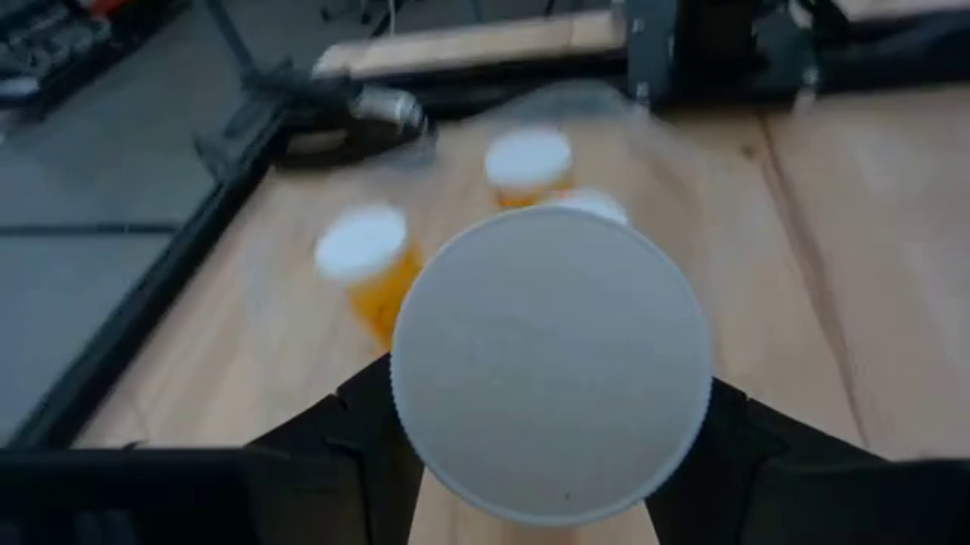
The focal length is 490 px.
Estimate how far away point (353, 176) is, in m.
0.39
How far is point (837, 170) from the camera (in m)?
0.30
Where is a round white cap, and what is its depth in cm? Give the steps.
Location: (552, 364)
Edge pixels: (402, 310), (701, 424)
Apparent size = sqrt((701 - 402)^2 + (424 - 310)^2) = 320 px
True size ≈ 4.3 cm
Depth = focal length * true size / apparent size = 490 * 4.3 / 320 = 6.6 cm
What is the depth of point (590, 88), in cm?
39.3
